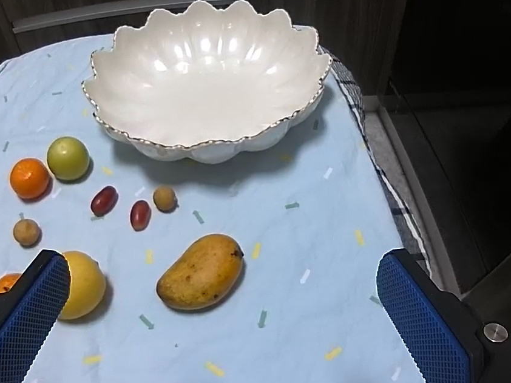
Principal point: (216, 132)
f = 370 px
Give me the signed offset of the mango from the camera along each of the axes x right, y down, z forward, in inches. (-0.4, 3.8, 10.9)
